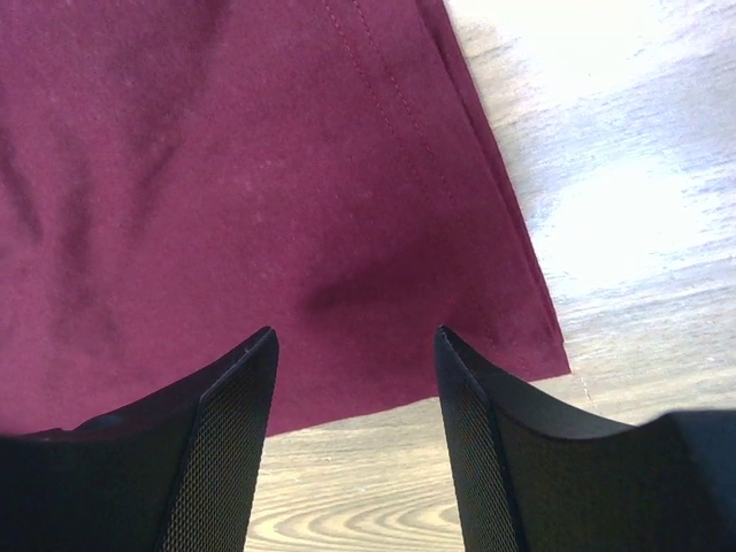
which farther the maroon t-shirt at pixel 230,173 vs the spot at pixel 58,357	spot at pixel 58,357
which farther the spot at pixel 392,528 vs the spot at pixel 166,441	spot at pixel 392,528
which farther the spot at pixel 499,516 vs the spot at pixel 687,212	spot at pixel 687,212
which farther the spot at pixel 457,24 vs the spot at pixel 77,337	spot at pixel 77,337
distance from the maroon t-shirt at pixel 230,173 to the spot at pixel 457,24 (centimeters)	8.2
